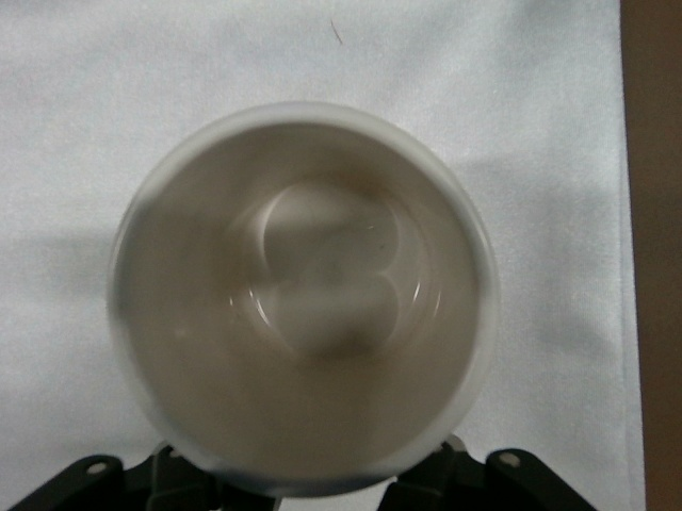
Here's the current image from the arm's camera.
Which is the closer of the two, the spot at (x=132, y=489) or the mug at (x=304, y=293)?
the spot at (x=132, y=489)
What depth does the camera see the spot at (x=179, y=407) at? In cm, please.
approx. 10.2 centimetres
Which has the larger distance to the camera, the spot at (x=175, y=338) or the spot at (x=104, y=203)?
the spot at (x=104, y=203)
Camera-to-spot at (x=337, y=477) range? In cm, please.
approx. 9.2 centimetres
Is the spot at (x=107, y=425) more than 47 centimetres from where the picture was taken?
nope
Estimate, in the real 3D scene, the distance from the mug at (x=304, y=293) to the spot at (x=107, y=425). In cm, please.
approx. 11.7 centimetres
